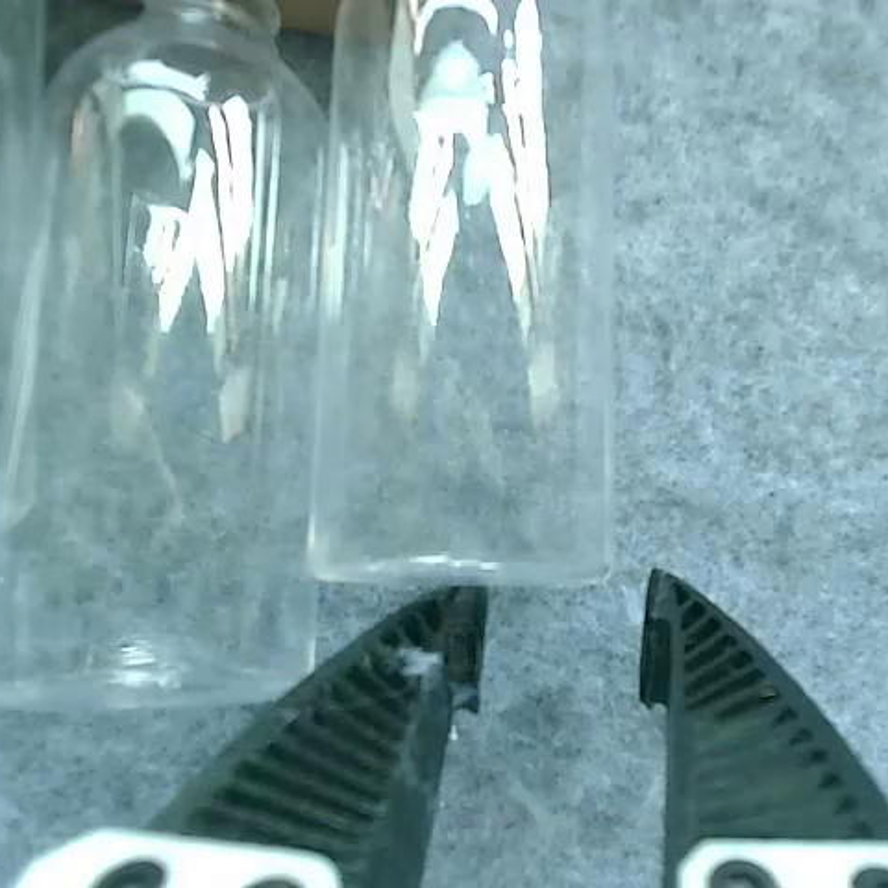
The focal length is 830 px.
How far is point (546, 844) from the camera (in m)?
0.130
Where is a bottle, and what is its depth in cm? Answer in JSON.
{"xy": [152, 583], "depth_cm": 13.5}
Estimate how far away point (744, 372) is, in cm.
14.2
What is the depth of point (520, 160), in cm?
14.6
